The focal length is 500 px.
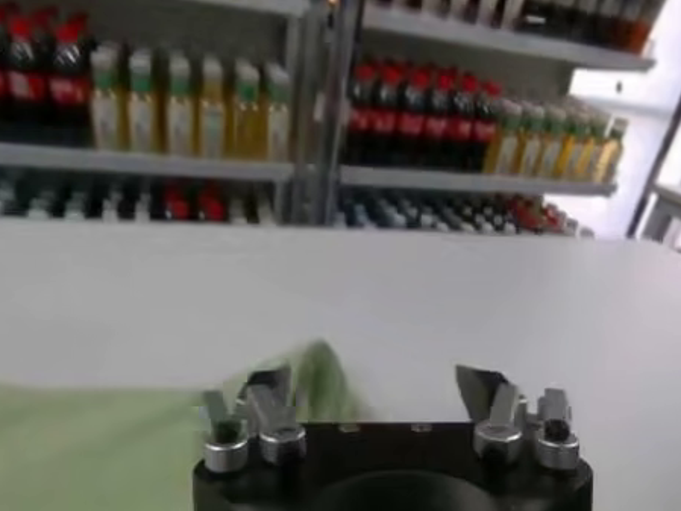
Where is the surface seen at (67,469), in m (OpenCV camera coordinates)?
(-0.160, 0.125, 0.292)

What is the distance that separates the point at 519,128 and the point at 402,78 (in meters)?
0.356

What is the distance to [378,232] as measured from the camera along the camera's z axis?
26.98 inches

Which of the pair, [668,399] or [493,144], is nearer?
[668,399]

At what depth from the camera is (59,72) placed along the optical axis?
96.7 cm

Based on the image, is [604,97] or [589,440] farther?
[604,97]

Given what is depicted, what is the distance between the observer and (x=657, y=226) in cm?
133.8

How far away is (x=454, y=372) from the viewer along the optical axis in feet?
1.437

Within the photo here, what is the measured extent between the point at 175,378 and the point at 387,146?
38.00 inches

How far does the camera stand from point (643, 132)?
1.982 meters

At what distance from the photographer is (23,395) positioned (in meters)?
0.341

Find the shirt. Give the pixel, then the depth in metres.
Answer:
(41, 457), 0.298 metres

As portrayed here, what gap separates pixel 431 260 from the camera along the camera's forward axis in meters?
0.639

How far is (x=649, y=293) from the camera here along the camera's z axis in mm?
655

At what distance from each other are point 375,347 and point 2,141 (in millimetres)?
925

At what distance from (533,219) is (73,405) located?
4.523ft

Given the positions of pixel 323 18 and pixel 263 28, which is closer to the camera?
pixel 323 18

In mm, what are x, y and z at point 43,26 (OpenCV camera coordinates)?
(-604, -465, 1015)
